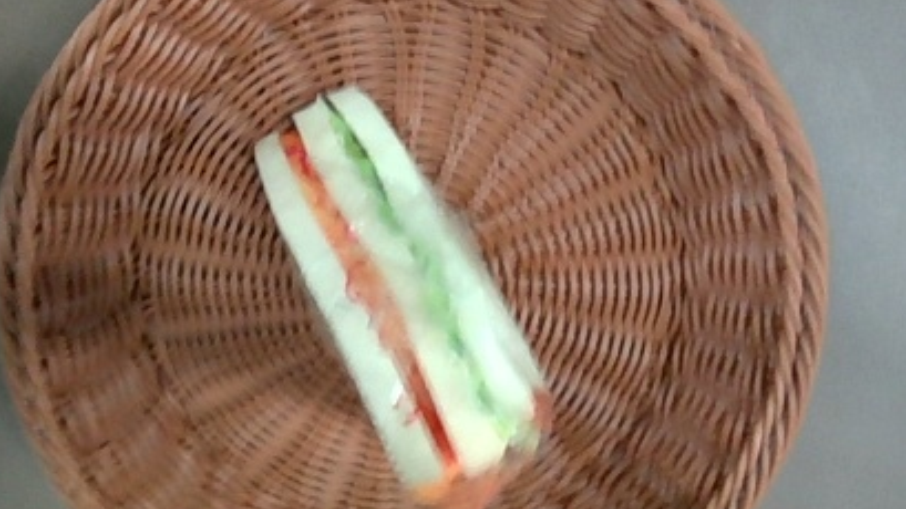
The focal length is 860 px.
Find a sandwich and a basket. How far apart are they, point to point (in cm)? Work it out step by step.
Sandwich: pixel (397, 299), depth: about 25.6 cm
Basket: pixel (131, 138), depth: about 32.8 cm
Difference in the image plane: about 11.7 cm
Depth difference = 32.8 - 25.6 = 7.2 cm
Total distance = sqrt(difference in the image plane^2 + depth difference^2) = sqrt(11.7^2 + 7.2^2) = 13.7 cm
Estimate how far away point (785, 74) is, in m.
0.341
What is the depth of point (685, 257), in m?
0.337
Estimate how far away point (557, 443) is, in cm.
34.8
